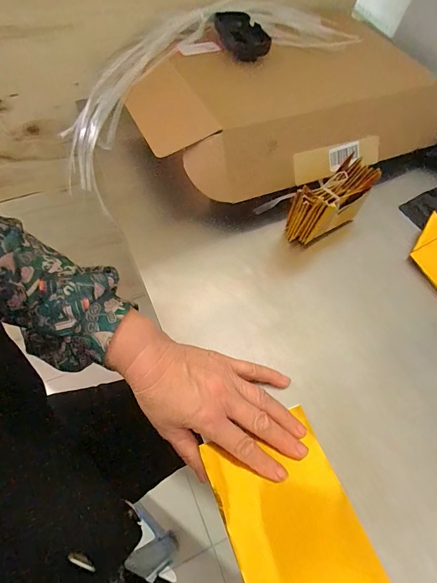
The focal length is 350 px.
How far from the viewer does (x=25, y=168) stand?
2.059 ft

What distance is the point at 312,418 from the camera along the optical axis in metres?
0.352

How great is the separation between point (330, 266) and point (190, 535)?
83.6 centimetres

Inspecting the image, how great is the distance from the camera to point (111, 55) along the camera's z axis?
0.517 m

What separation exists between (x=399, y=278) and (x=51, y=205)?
652mm

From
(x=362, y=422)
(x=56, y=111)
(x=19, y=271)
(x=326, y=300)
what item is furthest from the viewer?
(x=56, y=111)

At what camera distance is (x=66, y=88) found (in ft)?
1.771

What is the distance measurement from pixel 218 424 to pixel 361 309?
9.19 inches

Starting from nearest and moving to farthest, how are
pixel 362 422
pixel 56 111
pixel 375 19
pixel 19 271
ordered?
pixel 19 271 < pixel 362 422 < pixel 56 111 < pixel 375 19

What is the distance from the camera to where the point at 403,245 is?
0.464 metres

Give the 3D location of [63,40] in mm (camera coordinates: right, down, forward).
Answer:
(-211, -343, 479)

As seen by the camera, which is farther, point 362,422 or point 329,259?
point 329,259

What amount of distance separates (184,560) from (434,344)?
828 mm

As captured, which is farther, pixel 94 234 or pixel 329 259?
pixel 94 234

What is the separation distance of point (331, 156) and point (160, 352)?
1.108 ft

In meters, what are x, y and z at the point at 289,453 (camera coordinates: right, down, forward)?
(0.064, 0.146, 0.316)

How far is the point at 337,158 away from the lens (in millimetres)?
464

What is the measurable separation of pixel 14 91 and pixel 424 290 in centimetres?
63.4

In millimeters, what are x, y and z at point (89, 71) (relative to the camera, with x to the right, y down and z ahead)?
(-194, -330, 527)

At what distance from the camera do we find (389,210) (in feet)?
1.618

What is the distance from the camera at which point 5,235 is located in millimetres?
307

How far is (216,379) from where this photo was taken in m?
0.319

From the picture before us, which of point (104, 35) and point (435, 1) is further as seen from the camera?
point (435, 1)
